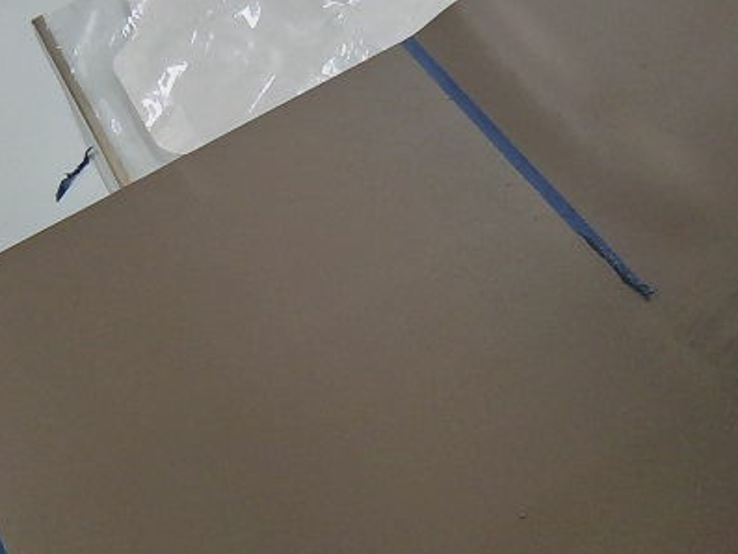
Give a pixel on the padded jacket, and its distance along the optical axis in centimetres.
I can't see the padded jacket here.
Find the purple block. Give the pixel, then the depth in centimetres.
There isn't a purple block in this view.
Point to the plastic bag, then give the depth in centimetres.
274,4, 80.5 centimeters
